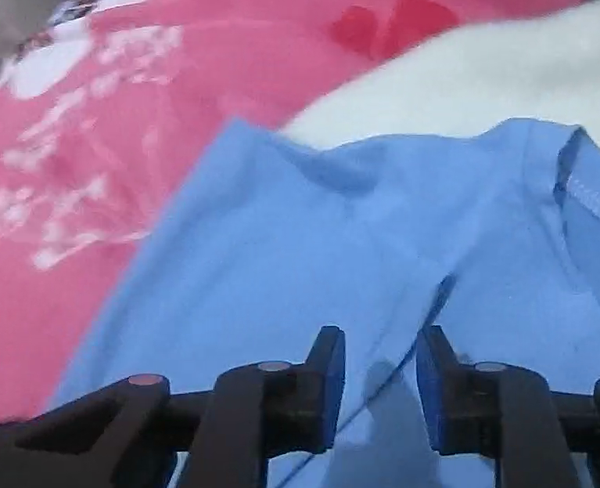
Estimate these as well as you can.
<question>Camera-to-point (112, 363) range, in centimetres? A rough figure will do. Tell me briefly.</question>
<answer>Looks like 23 cm.</answer>
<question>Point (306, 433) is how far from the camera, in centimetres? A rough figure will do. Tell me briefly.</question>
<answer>Roughly 9 cm.</answer>
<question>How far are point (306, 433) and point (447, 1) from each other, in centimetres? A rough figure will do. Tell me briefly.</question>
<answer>24 cm</answer>
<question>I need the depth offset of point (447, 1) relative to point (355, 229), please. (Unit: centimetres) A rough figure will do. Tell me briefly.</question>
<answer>Estimated 5 cm.</answer>
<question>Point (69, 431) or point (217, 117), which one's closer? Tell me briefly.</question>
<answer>Pretty sure it's point (69, 431).</answer>
